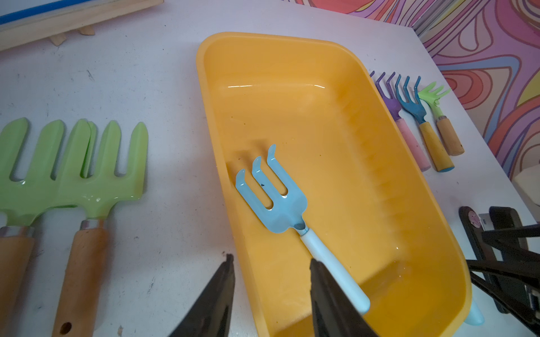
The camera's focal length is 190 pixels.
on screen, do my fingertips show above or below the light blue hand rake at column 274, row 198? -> In the photo, the fingertips are below the light blue hand rake at column 274, row 198.
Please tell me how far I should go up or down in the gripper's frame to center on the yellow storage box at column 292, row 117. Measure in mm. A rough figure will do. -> To bring the jaws onto the yellow storage box at column 292, row 117 vertically in the wrist view, the gripper should travel 18 mm up.
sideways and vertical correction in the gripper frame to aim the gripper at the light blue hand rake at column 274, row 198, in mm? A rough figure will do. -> The alignment correction needed for the light blue hand rake at column 274, row 198 in the gripper frame is 5 mm to the right and 54 mm down.
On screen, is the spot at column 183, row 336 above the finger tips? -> No.
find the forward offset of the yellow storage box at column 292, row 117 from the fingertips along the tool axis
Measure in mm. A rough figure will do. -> The gripper's remaining advance to be level with the yellow storage box at column 292, row 117 is 235 mm.
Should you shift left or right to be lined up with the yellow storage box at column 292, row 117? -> To center on the yellow storage box at column 292, row 117, the arm must translate right.
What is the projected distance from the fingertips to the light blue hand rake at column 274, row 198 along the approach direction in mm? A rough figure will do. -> Along the tool axis, the light blue hand rake at column 274, row 198 sits beyond the tool tip by 133 mm.
